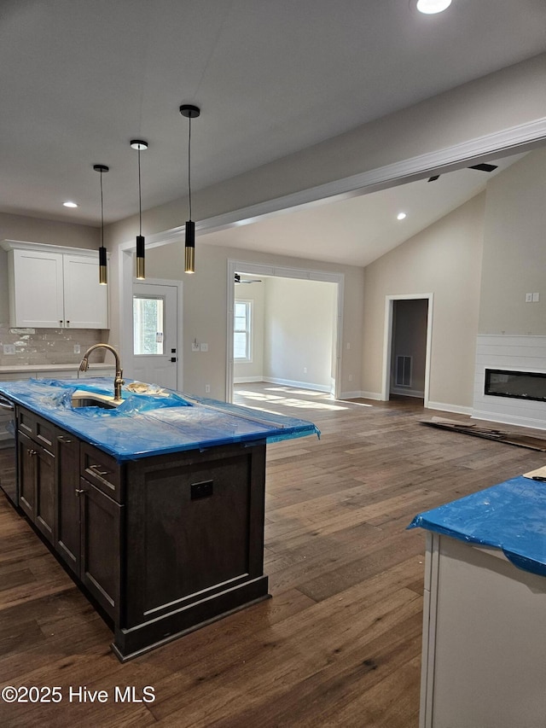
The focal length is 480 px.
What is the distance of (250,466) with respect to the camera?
7.52 ft

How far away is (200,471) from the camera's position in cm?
212

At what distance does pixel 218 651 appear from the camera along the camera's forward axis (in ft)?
6.58

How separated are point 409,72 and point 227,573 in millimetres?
2699

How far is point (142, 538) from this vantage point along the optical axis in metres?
1.97

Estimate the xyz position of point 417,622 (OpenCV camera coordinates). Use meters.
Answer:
(0.68, 1.22, 2.26)

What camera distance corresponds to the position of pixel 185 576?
83.5 inches

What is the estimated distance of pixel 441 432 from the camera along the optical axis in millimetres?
6574

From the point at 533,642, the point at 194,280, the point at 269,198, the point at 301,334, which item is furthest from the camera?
the point at 301,334

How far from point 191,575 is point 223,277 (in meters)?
6.36

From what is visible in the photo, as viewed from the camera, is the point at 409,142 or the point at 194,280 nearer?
the point at 409,142

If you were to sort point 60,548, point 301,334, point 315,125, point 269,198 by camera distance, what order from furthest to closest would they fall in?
point 301,334 > point 269,198 > point 315,125 > point 60,548

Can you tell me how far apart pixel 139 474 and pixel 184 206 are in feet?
11.7

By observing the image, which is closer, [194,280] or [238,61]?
[238,61]

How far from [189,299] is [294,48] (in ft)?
18.2

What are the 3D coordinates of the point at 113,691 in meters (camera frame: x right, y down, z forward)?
(-0.59, 1.22, 1.78)

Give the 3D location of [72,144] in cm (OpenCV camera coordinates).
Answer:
(-149, -164, 356)

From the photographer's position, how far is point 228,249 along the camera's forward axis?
26.3 ft

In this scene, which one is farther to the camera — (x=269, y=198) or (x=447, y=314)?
(x=447, y=314)

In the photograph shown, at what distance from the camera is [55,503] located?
2.61 m

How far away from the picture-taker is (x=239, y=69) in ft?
8.18

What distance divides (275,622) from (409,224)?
743cm

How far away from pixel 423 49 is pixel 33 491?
3.31 metres
